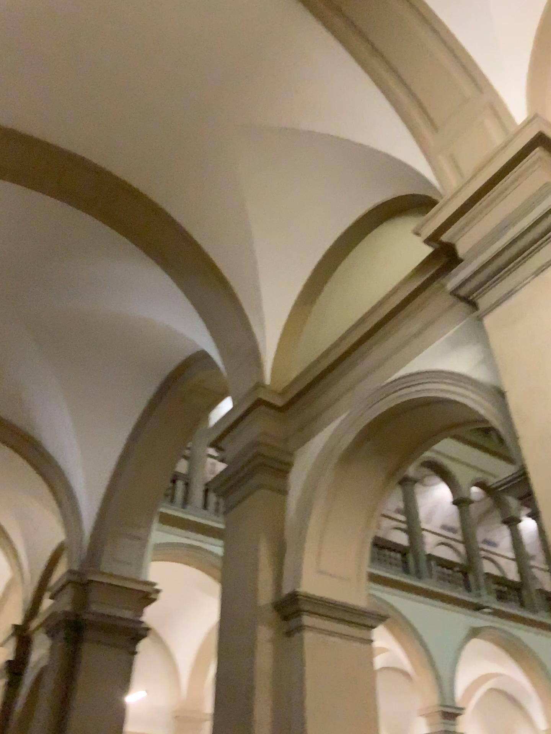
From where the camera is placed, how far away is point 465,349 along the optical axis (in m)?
3.41

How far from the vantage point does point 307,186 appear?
497cm

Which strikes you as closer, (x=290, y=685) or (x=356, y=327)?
(x=290, y=685)

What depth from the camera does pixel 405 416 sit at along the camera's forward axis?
12.9ft

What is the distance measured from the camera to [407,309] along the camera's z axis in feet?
13.1

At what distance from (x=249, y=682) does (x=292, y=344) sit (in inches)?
95.5

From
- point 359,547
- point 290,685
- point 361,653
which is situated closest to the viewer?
point 290,685

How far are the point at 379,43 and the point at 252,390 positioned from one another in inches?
104

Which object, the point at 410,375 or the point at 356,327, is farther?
the point at 356,327

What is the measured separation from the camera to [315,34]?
4.30m

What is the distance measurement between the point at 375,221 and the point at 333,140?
0.72 m

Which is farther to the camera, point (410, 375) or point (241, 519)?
point (241, 519)

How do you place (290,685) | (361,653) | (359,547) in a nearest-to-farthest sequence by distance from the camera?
(290,685)
(361,653)
(359,547)

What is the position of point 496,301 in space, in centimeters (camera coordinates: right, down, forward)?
(109, -32, 304)

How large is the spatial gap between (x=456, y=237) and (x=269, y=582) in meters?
2.43

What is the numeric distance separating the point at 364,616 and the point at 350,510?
67 cm

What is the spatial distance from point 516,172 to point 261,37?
236 cm

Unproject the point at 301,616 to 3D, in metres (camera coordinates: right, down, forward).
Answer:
(0.15, 1.55, 3.81)

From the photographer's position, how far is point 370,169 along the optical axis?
436 cm

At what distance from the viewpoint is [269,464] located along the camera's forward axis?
4570mm

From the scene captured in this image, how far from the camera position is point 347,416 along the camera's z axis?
4.12 m

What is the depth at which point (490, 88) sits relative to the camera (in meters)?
3.62

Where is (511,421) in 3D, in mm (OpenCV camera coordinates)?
(1030, 248, 2711)
